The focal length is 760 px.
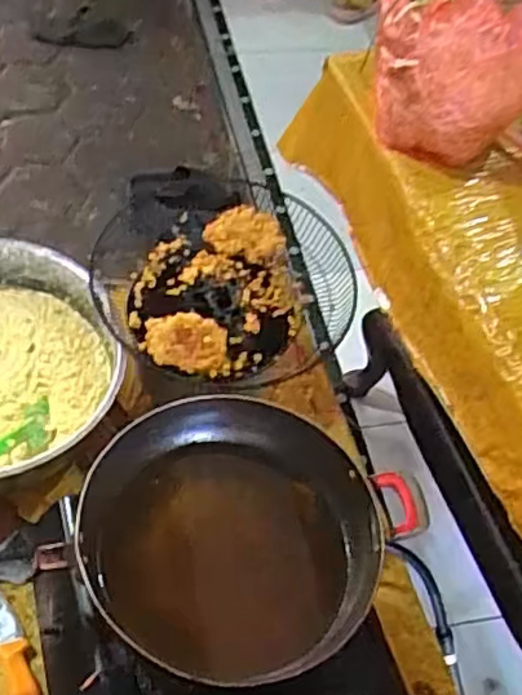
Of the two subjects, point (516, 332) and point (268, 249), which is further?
point (268, 249)

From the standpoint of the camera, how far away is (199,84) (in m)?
2.117

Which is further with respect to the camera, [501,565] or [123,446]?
[501,565]

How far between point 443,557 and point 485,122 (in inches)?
29.87

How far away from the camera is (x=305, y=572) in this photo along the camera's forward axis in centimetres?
82.4

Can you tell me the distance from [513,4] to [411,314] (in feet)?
1.184

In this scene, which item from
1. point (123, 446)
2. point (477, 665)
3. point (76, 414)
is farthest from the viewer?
point (477, 665)

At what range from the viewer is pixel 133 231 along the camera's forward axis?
1816 millimetres

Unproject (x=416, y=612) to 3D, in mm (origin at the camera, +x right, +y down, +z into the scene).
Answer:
(200, 341, 954)

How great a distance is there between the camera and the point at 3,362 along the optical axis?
1028mm

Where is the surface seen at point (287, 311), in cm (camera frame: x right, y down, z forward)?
(3.5, -4.7, 106.2)

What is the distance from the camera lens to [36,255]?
1.073 m

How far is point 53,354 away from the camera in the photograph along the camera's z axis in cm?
104.3

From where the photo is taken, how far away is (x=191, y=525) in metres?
0.817

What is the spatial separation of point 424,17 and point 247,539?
0.600 metres

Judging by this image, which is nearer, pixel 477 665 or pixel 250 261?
pixel 250 261

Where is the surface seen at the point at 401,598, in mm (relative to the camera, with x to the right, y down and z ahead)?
(182, 326, 965)

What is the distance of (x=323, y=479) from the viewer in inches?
34.89

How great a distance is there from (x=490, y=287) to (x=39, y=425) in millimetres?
572

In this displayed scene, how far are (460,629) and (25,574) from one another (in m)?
0.824

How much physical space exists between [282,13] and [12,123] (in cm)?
84.4

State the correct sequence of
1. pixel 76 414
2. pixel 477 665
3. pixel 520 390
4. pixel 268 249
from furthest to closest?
1. pixel 477 665
2. pixel 268 249
3. pixel 76 414
4. pixel 520 390

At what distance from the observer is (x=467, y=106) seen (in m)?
0.869
